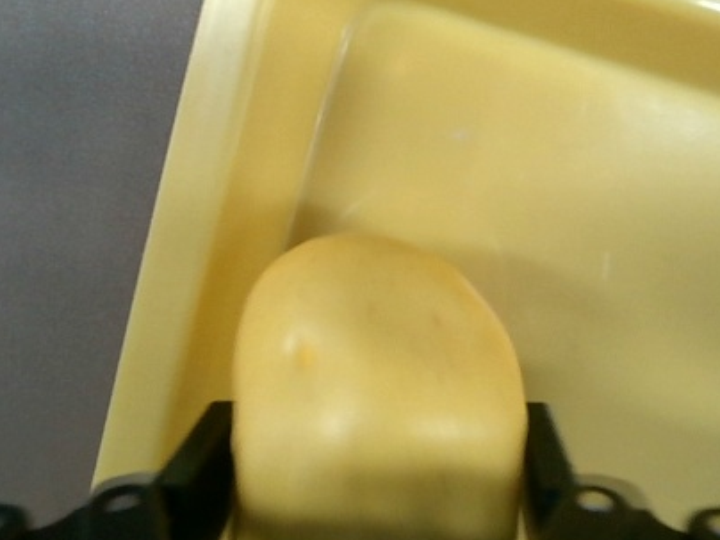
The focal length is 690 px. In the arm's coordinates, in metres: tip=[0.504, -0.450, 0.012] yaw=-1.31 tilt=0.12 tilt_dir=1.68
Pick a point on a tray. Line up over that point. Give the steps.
Tray: pixel (695, 155)
Where the gripper would land: (379, 464)
Error right in the image: about 0.078 m
Error up in the image: about 0.072 m
Image right, in the arm's axes = (cos(yaw), sin(yaw)) = (cos(-1.31), sin(-1.31)) = (0.258, -0.966)
Image up, in the arm's axes = (-sin(yaw), cos(yaw)) = (0.966, 0.258)
Move = error right * image right + error up * image up = 0.078 * (0.258, -0.966) + 0.072 * (0.966, 0.258) = (0.090, -0.057) m
Target = tip + move = (0.504, -0.450) + (0.090, -0.057) = (0.594, -0.507) m
Length of the move = sqrt(0.090^2 + (-0.057)^2) = 0.107 m
Lined up before the move (within 0.02 m)? 0.107 >= 0.02, so no
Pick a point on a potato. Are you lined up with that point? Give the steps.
Potato: pixel (378, 446)
Where the gripper would land: (379, 464)
Error right in the image: about 0.007 m
Error up in the image: about 0.020 m
Image right, in the arm's axes = (cos(yaw), sin(yaw)) = (cos(-1.31), sin(-1.31)) = (0.258, -0.966)
Image up, in the arm's axes = (-sin(yaw), cos(yaw)) = (0.966, 0.258)
Move = error right * image right + error up * image up = 0.007 * (0.258, -0.966) + 0.020 * (0.966, 0.258) = (0.021, -0.002) m
Target = tip + move = (0.504, -0.450) + (0.021, -0.002) = (0.525, -0.452) m
Length of the move = sqrt(0.021^2 + (-0.002)^2) = 0.021 m
Lined up (within 0.02 m)? 0.021 >= 0.02, so no
